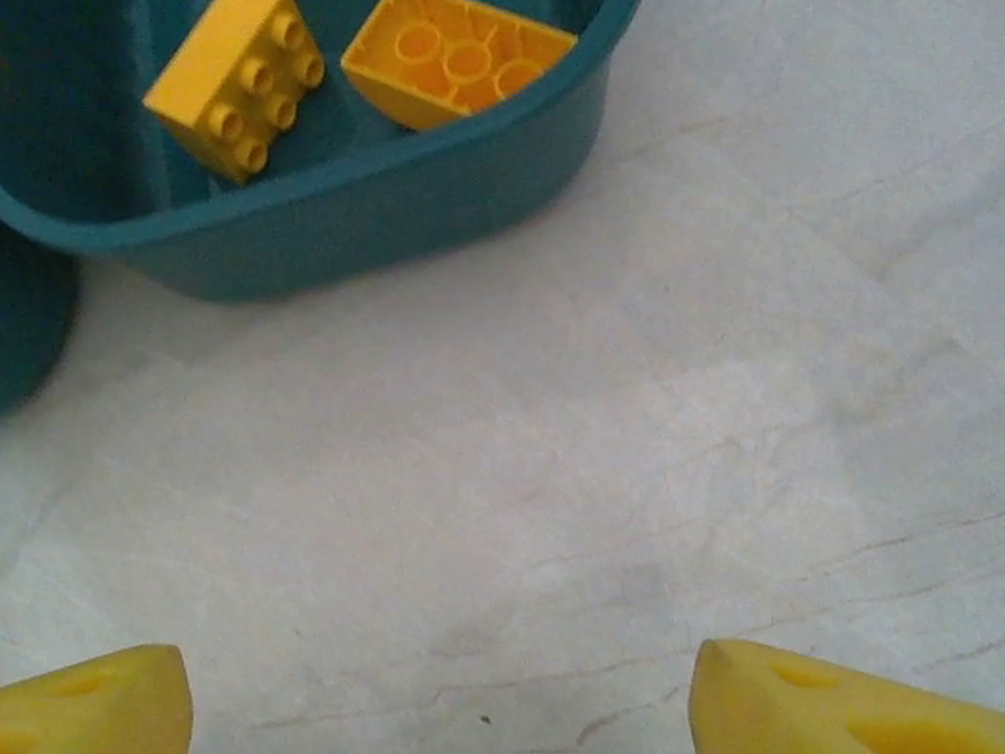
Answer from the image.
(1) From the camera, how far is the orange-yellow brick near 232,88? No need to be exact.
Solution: 8 inches
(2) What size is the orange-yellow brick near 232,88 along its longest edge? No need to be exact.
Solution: 2 inches
